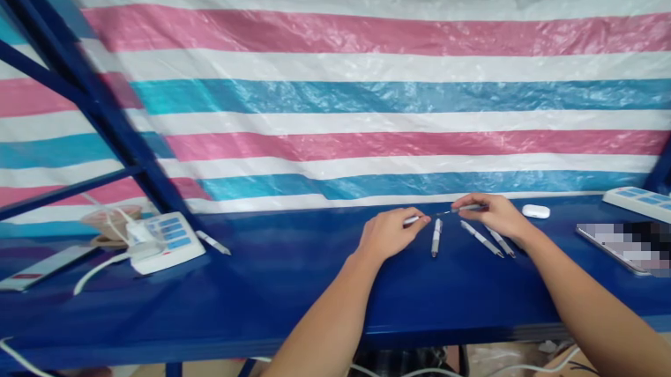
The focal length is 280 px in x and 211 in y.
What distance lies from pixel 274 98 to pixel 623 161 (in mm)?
788

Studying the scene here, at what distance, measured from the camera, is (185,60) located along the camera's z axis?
22.94 inches

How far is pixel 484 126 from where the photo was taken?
565 mm

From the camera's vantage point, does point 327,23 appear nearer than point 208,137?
Yes

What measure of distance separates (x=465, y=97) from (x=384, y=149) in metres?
0.223

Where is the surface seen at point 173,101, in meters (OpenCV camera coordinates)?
(-0.298, -0.221, 0.650)

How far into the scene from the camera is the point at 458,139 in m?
0.583

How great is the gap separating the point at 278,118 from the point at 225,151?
0.586ft

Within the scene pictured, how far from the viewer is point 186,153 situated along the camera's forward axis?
70.8 centimetres

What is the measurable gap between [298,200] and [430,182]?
333mm

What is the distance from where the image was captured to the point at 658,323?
0.400 meters

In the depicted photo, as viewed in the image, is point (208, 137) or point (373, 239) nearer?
point (373, 239)

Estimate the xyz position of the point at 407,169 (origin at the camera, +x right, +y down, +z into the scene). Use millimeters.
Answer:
(172, -61, 645)

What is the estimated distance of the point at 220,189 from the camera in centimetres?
74.8

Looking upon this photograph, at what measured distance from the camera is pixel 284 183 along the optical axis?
0.740 metres

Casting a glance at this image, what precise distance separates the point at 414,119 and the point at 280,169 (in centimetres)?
33.9

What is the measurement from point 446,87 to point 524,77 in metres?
0.163

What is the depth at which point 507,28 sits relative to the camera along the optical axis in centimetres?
48.8

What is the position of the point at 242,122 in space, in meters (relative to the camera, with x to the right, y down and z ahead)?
(-0.175, -0.174, 0.635)

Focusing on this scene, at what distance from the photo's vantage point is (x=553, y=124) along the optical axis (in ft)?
1.757

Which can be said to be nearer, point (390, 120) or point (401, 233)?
point (401, 233)
